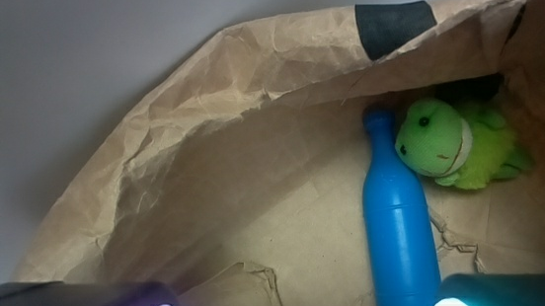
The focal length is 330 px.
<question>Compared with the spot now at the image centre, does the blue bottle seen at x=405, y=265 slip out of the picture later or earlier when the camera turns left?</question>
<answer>earlier</answer>
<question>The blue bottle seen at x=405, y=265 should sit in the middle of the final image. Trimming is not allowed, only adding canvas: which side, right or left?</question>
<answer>right</answer>
